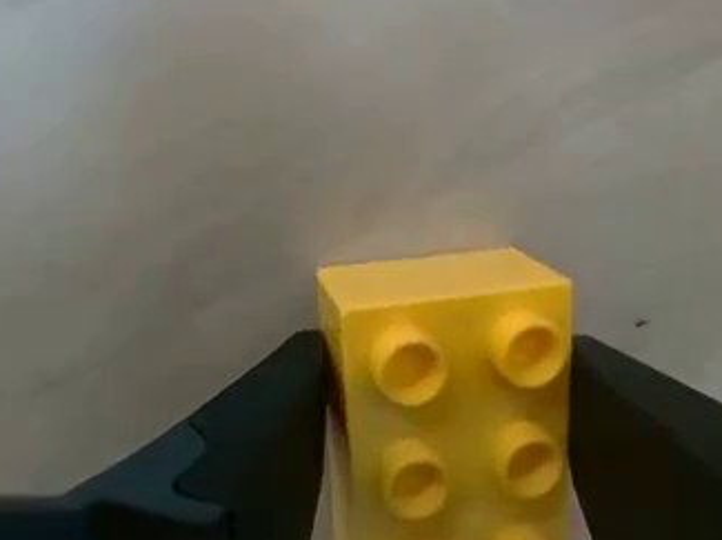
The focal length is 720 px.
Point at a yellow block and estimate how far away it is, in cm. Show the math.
Position in the image: (445, 323)
Endpoints: (336, 441), (565, 441)
Size in pixels = 565 − 336 = 229 px
Physical size ≈ 3.0 cm
Depth = focal length × physical size ÷ size in pixels = 720 × 3.0 ÷ 229 = 9.4 cm
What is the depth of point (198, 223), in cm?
9.8
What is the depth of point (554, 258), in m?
0.111
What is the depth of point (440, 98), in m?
0.101
